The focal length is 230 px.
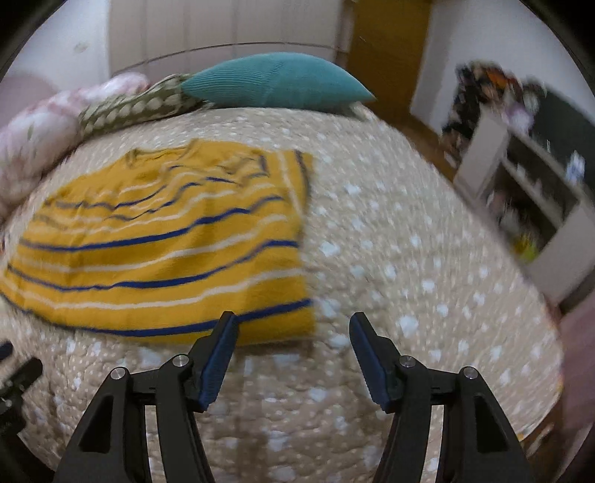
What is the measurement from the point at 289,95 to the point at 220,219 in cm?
38.7

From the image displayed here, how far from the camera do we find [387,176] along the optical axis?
0.29m

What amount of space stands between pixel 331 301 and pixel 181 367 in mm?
119

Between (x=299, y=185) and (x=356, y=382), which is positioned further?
(x=299, y=185)

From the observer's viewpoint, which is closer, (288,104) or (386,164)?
(386,164)

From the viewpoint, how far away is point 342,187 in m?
0.26

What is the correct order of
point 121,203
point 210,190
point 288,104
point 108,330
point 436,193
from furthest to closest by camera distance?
point 288,104 > point 436,193 > point 121,203 > point 210,190 > point 108,330

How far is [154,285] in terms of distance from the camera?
0.14 meters

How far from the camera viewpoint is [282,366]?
0.14 metres

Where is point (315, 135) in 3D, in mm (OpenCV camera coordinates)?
(38, -210, 359)

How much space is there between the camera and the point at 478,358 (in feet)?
0.43

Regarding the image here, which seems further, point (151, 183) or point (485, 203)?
point (485, 203)

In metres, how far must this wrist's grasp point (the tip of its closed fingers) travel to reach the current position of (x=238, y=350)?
0.05

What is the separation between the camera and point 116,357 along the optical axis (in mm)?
120

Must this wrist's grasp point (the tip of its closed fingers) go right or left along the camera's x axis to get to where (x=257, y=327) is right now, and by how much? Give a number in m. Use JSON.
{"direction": "left", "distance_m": 0.022}

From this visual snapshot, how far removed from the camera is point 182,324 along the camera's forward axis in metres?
0.13

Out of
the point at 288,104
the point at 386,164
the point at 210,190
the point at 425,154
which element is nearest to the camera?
the point at 210,190

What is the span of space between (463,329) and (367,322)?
0.13 meters

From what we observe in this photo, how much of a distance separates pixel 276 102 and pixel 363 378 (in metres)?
0.50

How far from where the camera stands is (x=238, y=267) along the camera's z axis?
14.5cm

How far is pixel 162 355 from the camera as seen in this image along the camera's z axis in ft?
0.42

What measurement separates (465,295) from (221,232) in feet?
0.74

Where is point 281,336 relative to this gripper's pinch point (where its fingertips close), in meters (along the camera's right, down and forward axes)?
(-0.008, 0.012, 0.001)

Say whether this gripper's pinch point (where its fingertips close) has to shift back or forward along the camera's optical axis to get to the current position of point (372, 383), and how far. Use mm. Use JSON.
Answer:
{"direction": "back", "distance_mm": 55}

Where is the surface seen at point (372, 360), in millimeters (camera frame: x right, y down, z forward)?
(31, 41, 79)

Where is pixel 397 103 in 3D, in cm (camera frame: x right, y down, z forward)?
(131.5, -193.2, 220.8)

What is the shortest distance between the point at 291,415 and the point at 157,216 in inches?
7.19
